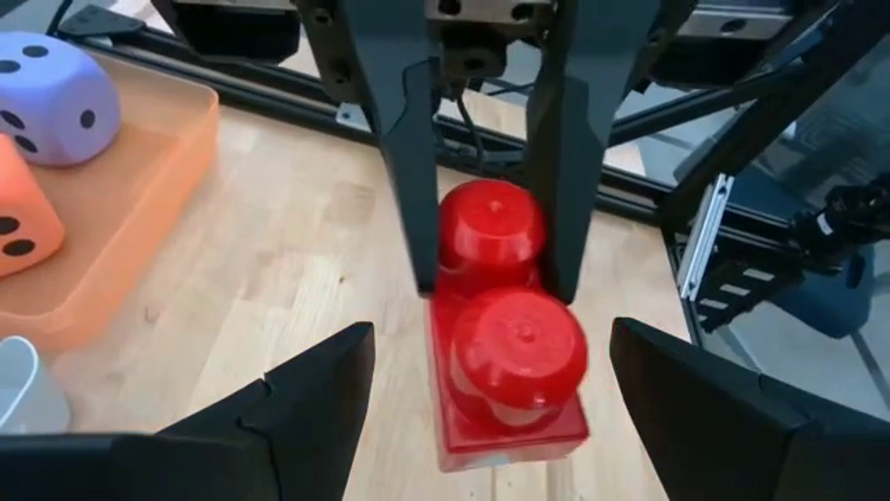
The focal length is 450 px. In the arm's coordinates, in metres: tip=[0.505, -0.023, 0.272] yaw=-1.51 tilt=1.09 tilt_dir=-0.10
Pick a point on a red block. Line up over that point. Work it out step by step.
Red block: at (508, 343)
Spot straight below the gripper: (490, 334)
Offset right in the image ≈ -0.004 m
Offset up in the image ≈ -0.014 m
Image right, in the arm's axes = (cos(yaw), sin(yaw)) = (cos(-1.51), sin(-1.51)) = (0.061, -0.998)
Image up, in the arm's axes = (-sin(yaw), cos(yaw)) = (0.998, 0.061)
Move = offset right × image right + offset up × image up = -0.004 × (0.061, -0.998) + (-0.014) × (0.998, 0.061) = (-0.014, 0.003) m
Target = tip + move = (0.505, -0.023) + (-0.014, 0.003) = (0.491, -0.020) m
Length of the move = √((-0.014)² + 0.003²) = 0.014 m
Lined up already (within 0.02 m)? 0.014 < 0.02, so yes
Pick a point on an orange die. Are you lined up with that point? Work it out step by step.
Orange die: at (32, 231)
Spot straight below the gripper: (490, 334)
Offset right in the image ≈ -0.256 m
Offset up in the image ≈ 0.165 m
Image right, in the arm's axes = (cos(yaw), sin(yaw)) = (cos(-1.51), sin(-1.51)) = (0.061, -0.998)
Image up, in the arm's axes = (-sin(yaw), cos(yaw)) = (0.998, 0.061)
Move = offset right × image right + offset up × image up = -0.256 × (0.061, -0.998) + 0.165 × (0.998, 0.061) = (0.149, 0.266) m
Target = tip + move = (0.505, -0.023) + (0.149, 0.266) = (0.654, 0.243) m
Length of the move = √(0.149² + 0.266²) = 0.305 m
Lined up (within 0.02 m)? 0.305 ≥ 0.02, so no
